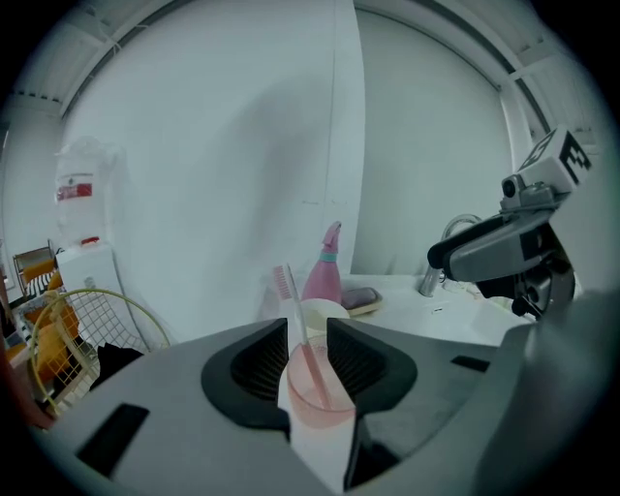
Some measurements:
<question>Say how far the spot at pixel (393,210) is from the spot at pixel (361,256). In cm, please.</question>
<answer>22.6</answer>
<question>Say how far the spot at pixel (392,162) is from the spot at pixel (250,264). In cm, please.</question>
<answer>64.1</answer>
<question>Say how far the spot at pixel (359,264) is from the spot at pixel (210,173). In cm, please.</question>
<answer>60.1</answer>
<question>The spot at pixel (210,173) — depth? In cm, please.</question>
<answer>34.4</answer>
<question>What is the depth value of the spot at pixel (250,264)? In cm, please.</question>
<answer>40.2</answer>
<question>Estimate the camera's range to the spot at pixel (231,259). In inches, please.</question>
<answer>15.6</answer>
